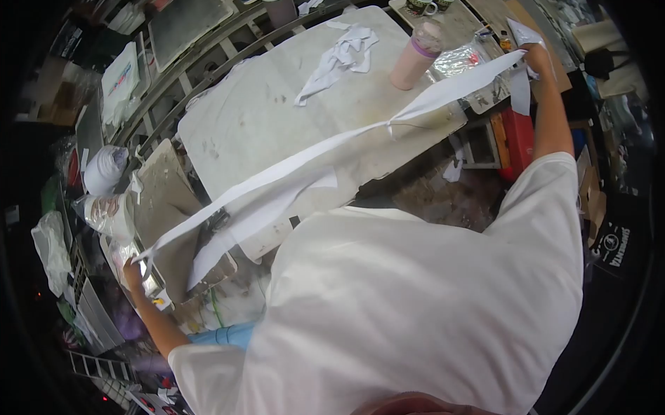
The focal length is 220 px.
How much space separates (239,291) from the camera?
1.50 meters

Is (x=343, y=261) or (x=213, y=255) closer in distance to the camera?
(x=343, y=261)

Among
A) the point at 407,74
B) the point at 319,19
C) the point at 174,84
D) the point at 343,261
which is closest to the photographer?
the point at 343,261

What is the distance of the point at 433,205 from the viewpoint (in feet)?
4.63

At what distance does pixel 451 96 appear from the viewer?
0.36m

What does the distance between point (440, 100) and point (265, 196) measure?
52.2 cm

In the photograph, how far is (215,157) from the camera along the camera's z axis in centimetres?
60.1

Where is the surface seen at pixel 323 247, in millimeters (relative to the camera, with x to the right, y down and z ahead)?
(-14, 62, 335)

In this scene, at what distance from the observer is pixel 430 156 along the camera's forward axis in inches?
53.12

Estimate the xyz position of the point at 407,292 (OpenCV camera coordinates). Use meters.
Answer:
(0.078, 0.090, 0.205)

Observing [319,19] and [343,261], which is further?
[319,19]

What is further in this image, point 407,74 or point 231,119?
point 231,119

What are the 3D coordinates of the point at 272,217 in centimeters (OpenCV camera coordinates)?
(-17.7, 3.0, 62.8)

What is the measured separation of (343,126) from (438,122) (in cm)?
30.2

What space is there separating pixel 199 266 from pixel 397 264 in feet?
2.27

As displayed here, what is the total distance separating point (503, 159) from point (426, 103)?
940mm

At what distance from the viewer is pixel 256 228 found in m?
0.63

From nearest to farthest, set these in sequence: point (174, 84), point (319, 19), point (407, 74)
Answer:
point (407, 74), point (319, 19), point (174, 84)

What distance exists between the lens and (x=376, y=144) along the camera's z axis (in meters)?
0.59

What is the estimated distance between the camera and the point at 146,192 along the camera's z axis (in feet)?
2.01

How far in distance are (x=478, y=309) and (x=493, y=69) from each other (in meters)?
0.50

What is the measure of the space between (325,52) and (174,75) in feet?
2.01

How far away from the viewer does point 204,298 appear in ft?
4.89
